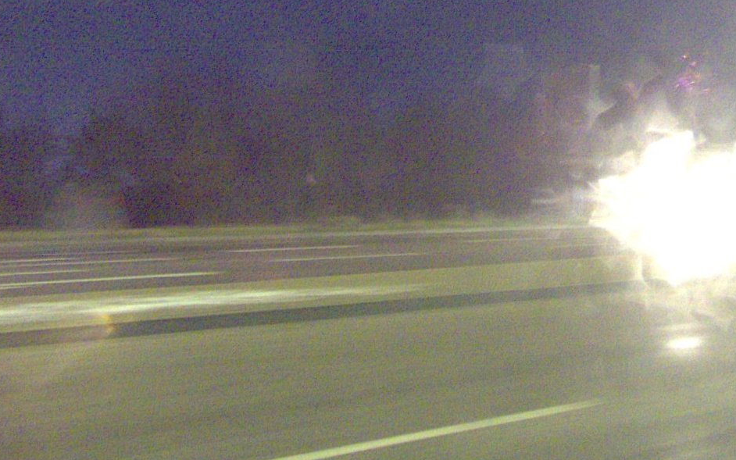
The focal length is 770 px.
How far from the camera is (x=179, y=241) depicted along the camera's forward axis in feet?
75.6

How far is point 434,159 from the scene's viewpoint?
3487 centimetres

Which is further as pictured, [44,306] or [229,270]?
[229,270]

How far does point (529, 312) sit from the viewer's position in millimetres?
7967

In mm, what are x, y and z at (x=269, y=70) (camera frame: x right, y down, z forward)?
(-4161, -6571, 33094)

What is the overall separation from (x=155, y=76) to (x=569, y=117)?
18.8 m

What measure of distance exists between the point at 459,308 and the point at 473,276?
1.01 metres

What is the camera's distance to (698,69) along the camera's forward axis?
1838 inches

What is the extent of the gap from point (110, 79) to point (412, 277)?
99.8 feet

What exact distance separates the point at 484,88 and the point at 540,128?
9.22 metres

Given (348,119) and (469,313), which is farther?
(348,119)

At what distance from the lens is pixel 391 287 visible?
28.5 feet

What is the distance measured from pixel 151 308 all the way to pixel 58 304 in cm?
89

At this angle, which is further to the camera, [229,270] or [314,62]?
[314,62]

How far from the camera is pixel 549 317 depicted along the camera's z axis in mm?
7758

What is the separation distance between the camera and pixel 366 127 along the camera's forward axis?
33.5m

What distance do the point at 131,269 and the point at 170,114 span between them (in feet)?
86.5

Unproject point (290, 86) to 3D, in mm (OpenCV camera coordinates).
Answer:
(-3167, -5678, 31716)

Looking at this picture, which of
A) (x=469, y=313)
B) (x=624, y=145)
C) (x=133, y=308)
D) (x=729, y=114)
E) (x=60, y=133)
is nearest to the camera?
(x=133, y=308)

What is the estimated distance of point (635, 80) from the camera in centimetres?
4843

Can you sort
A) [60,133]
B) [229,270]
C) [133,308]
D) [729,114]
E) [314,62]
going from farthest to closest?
[60,133] > [729,114] > [314,62] > [229,270] > [133,308]

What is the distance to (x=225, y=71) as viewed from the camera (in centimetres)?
3778

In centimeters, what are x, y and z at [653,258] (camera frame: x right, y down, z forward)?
(415, 41, 1089)
